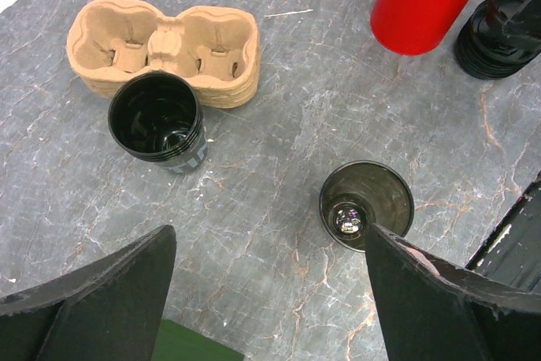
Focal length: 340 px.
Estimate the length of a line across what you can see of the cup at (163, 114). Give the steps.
Actual size ≈ 9.0 cm
Edge pixels: (145, 161), (178, 77)
Apparent size = √((178 - 145)² + (161 - 77)²) = 90 px
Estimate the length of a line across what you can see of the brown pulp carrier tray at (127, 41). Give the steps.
Actual size ≈ 21.5 cm
Edge pixels: (67, 43), (259, 61)
Apparent size = √((259 - 67)² + (61 - 43)²) = 193 px
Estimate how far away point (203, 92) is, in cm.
37.7
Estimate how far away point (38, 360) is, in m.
0.062
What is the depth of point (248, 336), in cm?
37.9
